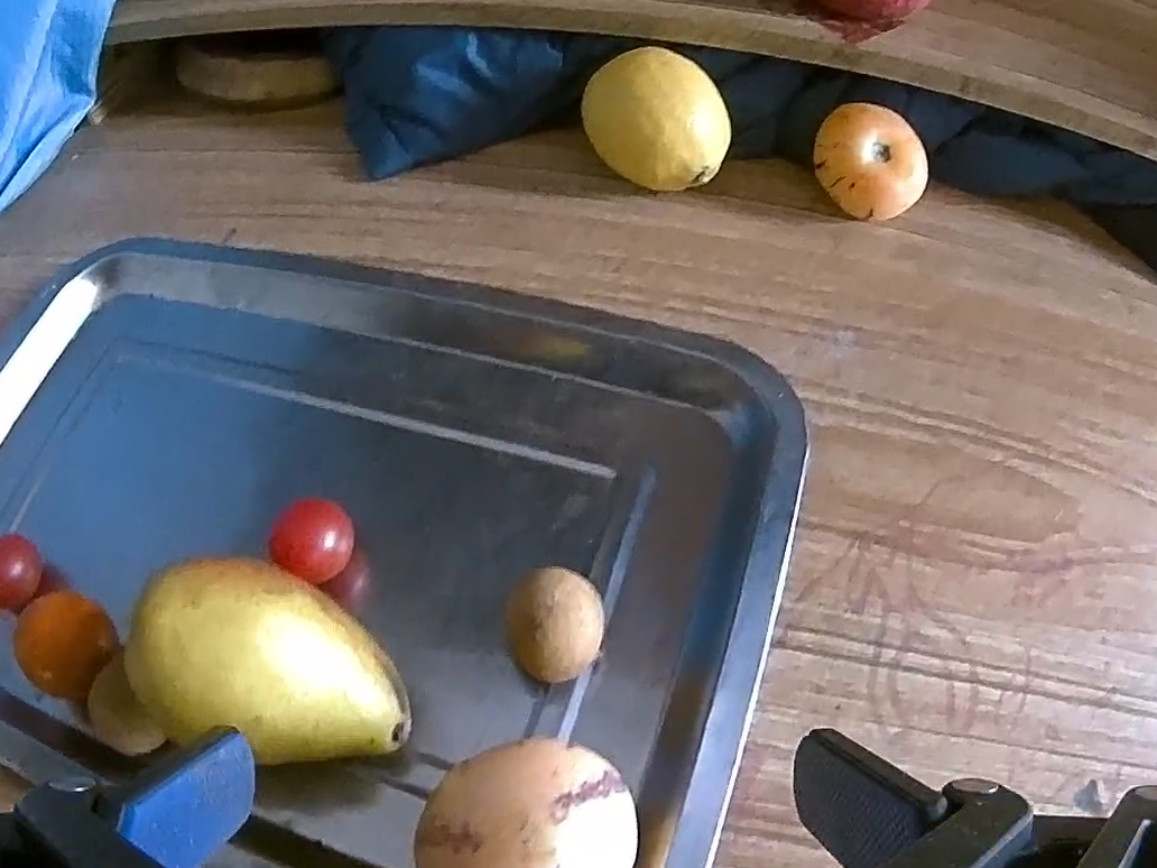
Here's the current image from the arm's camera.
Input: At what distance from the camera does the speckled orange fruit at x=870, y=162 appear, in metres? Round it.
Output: 0.28 m or so.
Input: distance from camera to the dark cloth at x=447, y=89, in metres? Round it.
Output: The camera is 0.32 m from the dark cloth at x=447, y=89.
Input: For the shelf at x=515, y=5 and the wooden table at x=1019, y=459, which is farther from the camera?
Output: The shelf is further away.
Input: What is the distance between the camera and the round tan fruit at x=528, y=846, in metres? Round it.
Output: Somewhere near 0.16 m.
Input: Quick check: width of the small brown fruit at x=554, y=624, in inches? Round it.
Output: I'd estimate 1 in.
